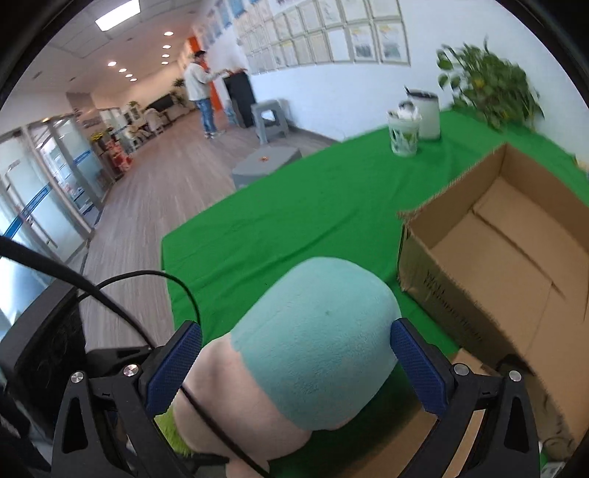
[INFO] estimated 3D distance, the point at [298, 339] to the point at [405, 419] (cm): 15.6
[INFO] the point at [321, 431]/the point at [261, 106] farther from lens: point at [261, 106]
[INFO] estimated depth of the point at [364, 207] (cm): 34.2
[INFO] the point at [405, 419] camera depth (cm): 15.1
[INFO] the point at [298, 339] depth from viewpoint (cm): 11.1
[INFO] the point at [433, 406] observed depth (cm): 5.8
